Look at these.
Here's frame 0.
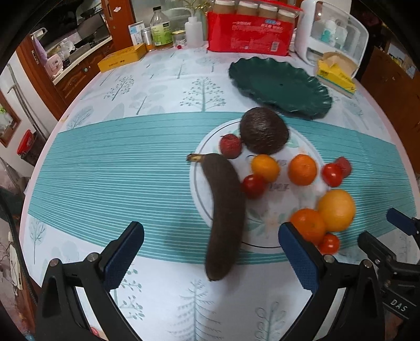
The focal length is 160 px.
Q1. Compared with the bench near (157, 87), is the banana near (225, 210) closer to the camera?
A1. Yes.

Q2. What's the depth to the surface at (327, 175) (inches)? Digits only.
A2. 7.0

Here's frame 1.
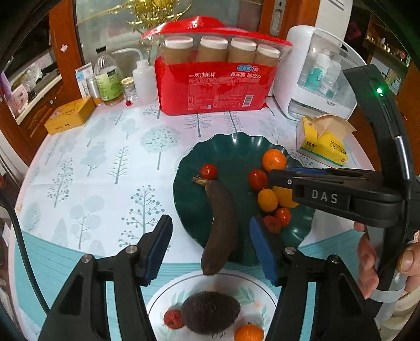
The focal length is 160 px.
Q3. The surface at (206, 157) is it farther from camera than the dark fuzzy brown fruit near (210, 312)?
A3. Yes.

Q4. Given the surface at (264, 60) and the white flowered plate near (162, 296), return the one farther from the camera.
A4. surface at (264, 60)

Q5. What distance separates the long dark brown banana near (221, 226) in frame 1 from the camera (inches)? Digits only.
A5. 7.5

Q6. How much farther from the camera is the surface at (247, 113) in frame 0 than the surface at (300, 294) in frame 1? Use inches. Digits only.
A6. 5.4

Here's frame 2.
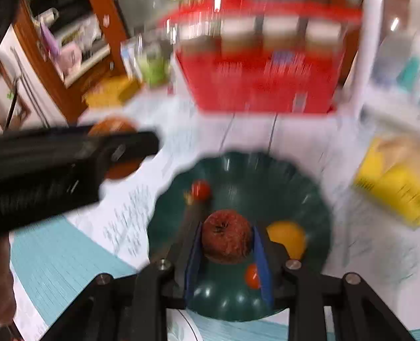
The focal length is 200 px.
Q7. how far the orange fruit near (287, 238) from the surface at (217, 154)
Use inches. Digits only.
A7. 6.7

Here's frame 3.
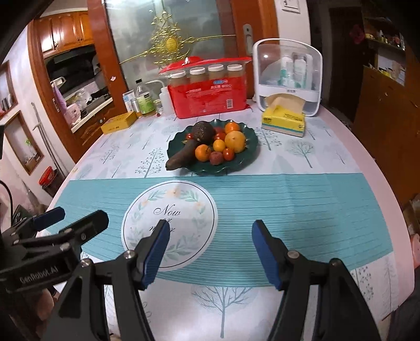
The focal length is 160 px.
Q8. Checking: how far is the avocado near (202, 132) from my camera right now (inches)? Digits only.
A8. 15.9

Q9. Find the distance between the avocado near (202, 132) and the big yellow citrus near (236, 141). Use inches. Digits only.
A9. 3.6

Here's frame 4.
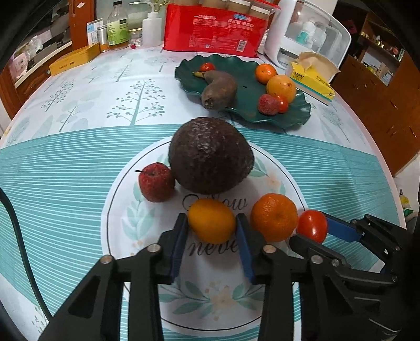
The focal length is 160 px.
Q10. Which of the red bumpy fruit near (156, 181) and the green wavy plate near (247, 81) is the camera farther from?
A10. green wavy plate

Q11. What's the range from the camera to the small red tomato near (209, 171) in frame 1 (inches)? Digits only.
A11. 10.1

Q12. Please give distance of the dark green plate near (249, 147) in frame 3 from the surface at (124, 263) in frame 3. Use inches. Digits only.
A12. 14.8

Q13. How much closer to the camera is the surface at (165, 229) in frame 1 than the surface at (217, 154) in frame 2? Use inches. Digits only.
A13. 8.3

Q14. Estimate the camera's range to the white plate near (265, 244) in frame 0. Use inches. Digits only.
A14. 6.4

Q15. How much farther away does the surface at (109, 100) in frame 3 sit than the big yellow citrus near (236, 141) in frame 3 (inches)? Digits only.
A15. 42.8

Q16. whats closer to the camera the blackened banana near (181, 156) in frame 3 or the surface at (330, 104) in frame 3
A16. blackened banana near (181, 156) in frame 3

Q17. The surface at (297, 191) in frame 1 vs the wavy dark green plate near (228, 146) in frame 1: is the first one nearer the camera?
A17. Yes.

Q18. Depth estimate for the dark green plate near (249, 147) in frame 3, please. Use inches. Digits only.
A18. 15.3

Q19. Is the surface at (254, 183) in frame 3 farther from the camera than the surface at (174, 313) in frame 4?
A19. Yes.

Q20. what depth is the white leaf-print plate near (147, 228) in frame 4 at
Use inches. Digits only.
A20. 4.8

